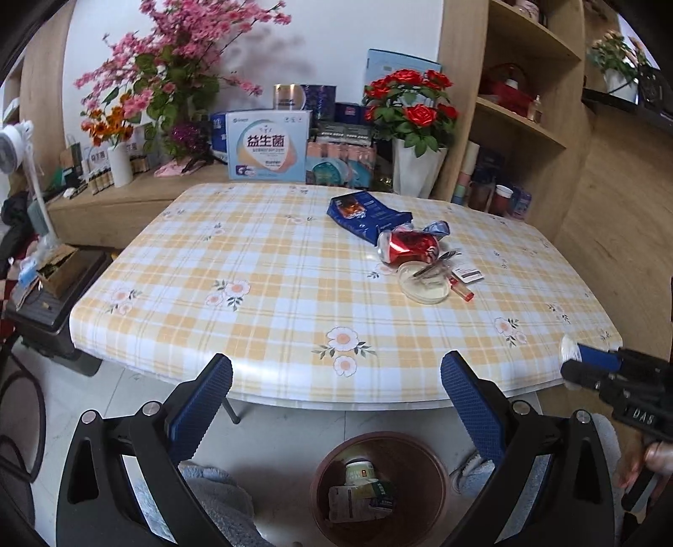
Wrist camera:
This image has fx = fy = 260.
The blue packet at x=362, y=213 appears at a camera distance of 0.554 meters.
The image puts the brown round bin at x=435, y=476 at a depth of 0.373 meters.
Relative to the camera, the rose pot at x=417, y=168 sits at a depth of 0.689 meters.
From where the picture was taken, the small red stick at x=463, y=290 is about 0.404 meters away.
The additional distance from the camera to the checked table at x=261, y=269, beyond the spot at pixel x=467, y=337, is 0.069 meters.
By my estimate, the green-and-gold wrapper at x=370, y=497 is 0.474 meters from the camera.
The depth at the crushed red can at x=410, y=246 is 0.400 meters.
